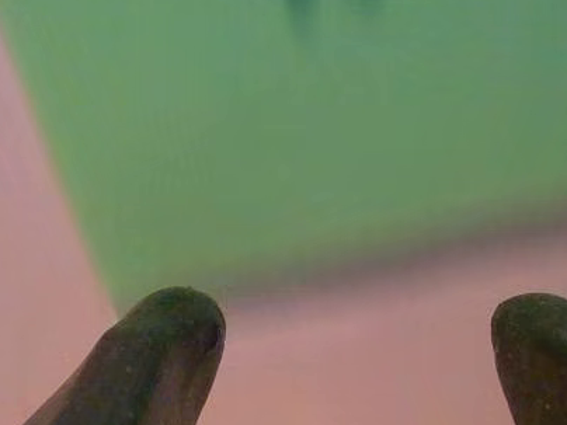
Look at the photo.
1. Estimate how far the point at (73, 146) lies from the point at (89, 213) in the physical scene.
~3.1 centimeters
2. Estimate how far the point at (4, 265) lies from the point at (153, 208) in the physical scene.
~6.6 centimeters
3. Estimate how far the point at (103, 421) lies from the point at (351, 23) in the physical scene.
~17.5 centimeters
4. What's the camera depth reading for the point at (153, 208)?
~23.4 centimeters
5. For this image, determine the depth of the point at (351, 23).
~20.5 centimeters
6. How far does the point at (103, 421) lie from the point of view of this shot?
~6.1 centimeters
7. Tell me the distance from the camera to the point at (89, 213).
~22.8 centimeters
